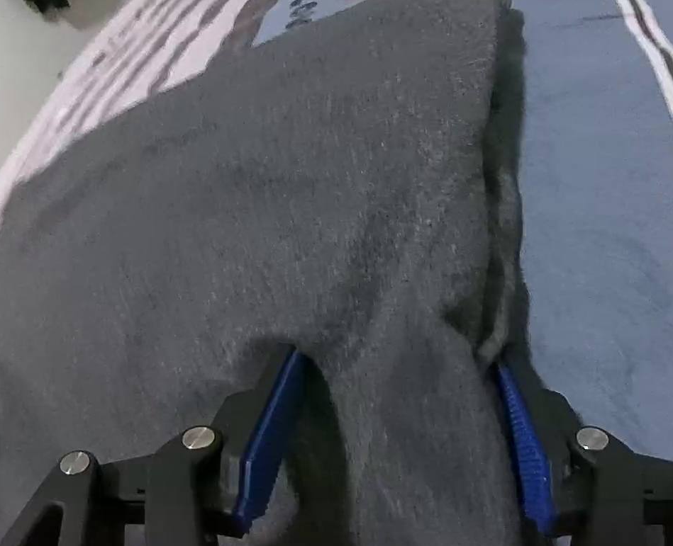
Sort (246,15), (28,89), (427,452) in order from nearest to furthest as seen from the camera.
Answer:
(427,452), (246,15), (28,89)

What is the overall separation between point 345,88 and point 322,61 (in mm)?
28

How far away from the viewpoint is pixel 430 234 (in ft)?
0.368

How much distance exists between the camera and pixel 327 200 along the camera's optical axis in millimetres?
135

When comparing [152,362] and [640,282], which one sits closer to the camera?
[640,282]

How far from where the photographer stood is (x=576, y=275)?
4.20 inches

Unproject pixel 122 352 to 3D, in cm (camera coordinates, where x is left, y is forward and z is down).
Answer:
(8.0, 14.8, 3.0)

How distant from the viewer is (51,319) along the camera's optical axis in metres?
0.181

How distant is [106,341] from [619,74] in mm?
222

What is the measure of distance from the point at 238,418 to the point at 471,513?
0.052 m

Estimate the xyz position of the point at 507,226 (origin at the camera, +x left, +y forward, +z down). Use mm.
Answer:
(-49, 118, -13)

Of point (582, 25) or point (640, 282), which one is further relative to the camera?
point (582, 25)

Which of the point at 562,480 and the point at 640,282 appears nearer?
the point at 562,480

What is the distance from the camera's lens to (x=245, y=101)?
189 millimetres

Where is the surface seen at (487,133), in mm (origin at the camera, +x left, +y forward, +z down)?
(-50, 135, -46)

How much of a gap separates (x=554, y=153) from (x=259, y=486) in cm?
12.8

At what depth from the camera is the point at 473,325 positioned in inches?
3.93

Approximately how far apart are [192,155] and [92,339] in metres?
0.092

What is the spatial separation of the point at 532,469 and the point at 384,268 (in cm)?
6.4

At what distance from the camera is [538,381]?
88mm

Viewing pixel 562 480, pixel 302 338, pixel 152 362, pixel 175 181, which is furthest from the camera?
pixel 175 181

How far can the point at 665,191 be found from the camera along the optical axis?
100 millimetres

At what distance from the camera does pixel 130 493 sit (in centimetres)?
6.9
